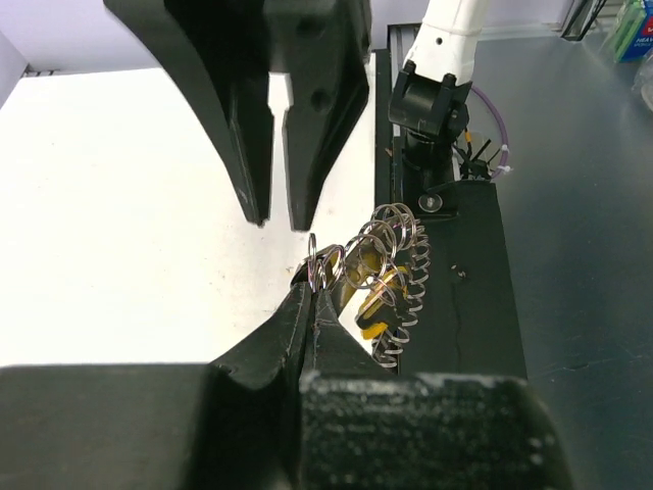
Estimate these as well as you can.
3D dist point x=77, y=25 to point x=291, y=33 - 83.6 cm
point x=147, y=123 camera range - 67.8 cm
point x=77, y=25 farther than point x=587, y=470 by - 37.6 cm
